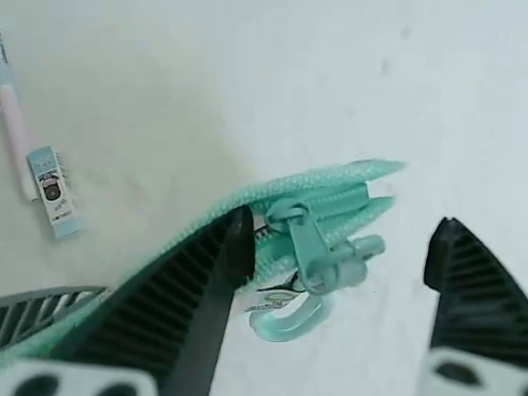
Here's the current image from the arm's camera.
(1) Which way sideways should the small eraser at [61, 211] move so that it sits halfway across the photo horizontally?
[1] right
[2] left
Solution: 1
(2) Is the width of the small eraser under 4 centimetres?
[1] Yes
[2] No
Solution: 1
